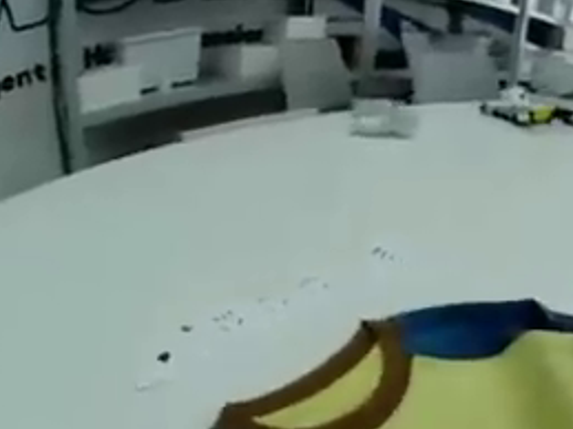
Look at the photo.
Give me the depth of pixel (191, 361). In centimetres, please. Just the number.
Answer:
31.6
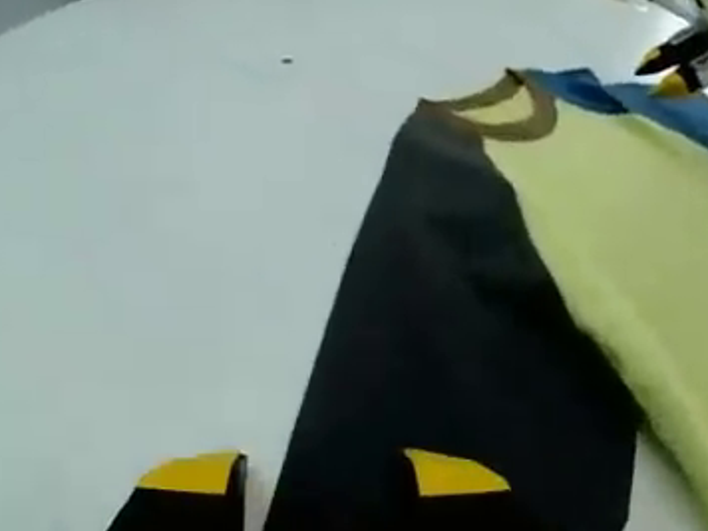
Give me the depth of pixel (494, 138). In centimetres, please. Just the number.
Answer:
25.1
